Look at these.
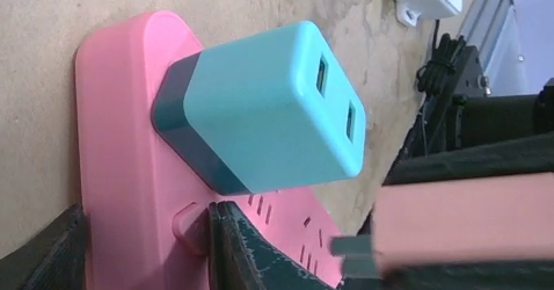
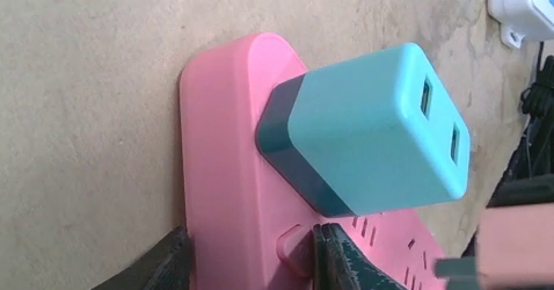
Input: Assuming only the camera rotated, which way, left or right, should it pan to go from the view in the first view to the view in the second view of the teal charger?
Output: left
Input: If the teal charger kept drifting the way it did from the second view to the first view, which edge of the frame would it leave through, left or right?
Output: left
